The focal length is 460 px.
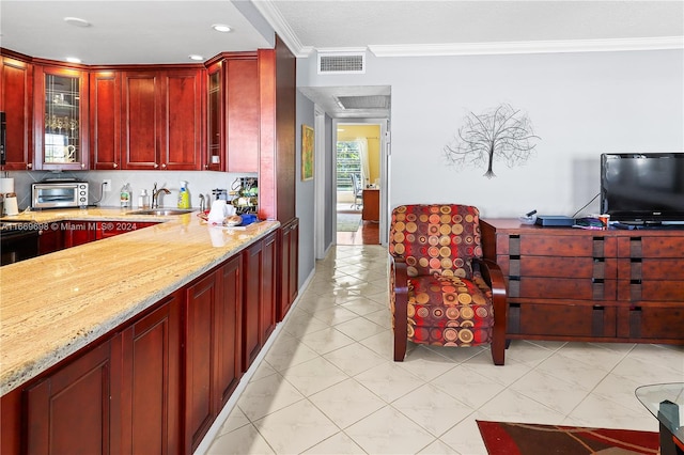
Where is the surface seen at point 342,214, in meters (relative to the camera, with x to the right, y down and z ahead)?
(0.01, -0.37, 12.82)

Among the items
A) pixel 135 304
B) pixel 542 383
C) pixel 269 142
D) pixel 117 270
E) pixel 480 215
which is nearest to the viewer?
pixel 135 304

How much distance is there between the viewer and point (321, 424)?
2.35 m

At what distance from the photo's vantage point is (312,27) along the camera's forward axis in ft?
11.7

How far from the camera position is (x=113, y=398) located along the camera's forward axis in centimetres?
131

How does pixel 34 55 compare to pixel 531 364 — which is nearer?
pixel 531 364

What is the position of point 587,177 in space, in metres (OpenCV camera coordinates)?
(2.15, -0.43, 4.05)

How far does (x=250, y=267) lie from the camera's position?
273cm

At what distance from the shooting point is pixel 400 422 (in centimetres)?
238

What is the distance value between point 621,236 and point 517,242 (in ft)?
2.36

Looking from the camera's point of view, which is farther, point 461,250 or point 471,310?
point 461,250

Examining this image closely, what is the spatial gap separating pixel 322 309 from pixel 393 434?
6.90ft

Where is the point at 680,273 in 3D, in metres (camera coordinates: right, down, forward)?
(2.41, 0.33, 3.30)

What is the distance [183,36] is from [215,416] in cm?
254

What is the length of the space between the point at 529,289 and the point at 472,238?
0.56 m

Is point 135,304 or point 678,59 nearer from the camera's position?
point 135,304

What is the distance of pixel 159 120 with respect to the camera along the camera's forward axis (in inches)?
165

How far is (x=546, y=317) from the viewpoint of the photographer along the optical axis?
339 cm

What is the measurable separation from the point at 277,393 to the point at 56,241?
2401 millimetres

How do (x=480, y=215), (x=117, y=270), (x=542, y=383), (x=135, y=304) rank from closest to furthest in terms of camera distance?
1. (x=135, y=304)
2. (x=117, y=270)
3. (x=542, y=383)
4. (x=480, y=215)

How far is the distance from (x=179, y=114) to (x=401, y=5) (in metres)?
2.19

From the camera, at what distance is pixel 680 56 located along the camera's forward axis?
389cm

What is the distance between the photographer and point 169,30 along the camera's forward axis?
10.2 ft
